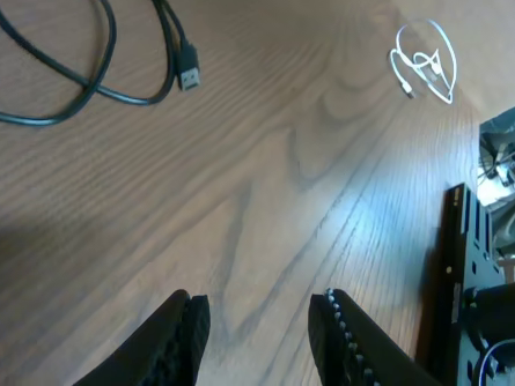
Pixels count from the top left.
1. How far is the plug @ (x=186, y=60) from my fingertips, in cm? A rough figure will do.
21cm.
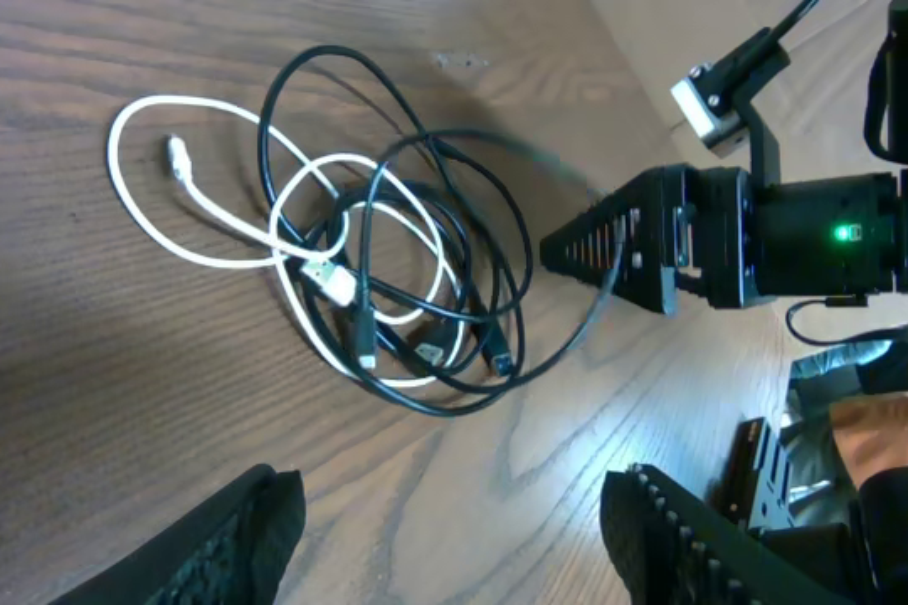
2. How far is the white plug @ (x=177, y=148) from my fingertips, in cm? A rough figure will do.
20cm.
